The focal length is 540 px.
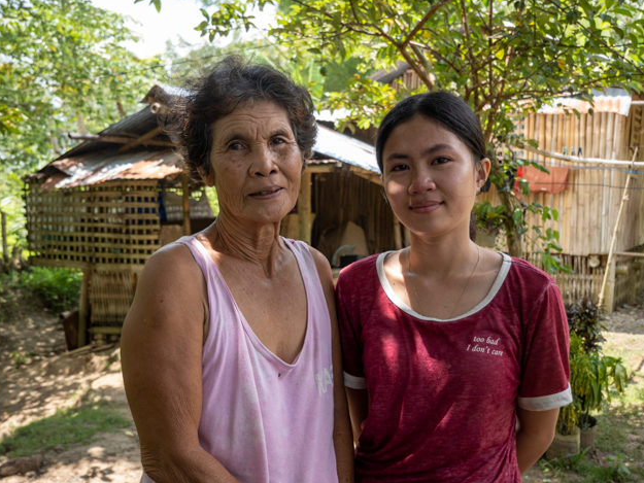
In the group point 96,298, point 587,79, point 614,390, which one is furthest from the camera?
point 96,298

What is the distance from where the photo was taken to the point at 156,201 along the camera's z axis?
25.8ft

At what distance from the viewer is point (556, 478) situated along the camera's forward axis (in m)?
4.35

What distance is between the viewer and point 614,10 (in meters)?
2.85

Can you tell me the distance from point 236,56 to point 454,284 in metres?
1.00

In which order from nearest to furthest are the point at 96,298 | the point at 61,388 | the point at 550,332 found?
the point at 550,332
the point at 61,388
the point at 96,298

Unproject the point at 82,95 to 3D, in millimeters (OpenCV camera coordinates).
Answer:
(-4844, -2964, 10846)

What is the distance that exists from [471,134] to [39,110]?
34.8ft

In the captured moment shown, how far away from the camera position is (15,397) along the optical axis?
727 cm

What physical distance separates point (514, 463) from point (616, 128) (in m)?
9.12

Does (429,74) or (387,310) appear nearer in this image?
(387,310)

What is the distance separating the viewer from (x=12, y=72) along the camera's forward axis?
10442mm

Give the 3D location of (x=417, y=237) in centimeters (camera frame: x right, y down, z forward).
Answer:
(31, -1, 173)

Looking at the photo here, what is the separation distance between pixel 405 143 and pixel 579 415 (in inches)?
155

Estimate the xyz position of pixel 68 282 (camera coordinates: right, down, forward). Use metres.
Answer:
(-5.72, 0.93, 12.03)

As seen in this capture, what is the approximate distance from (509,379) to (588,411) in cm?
390

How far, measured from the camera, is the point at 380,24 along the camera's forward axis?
3.73m

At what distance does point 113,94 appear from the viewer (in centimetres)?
1170

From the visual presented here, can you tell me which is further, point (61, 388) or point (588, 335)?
point (61, 388)

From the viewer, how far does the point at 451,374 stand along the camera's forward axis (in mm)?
1489

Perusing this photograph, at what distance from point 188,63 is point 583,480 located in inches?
170

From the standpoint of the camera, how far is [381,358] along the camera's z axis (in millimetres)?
1581

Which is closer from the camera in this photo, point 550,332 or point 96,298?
point 550,332
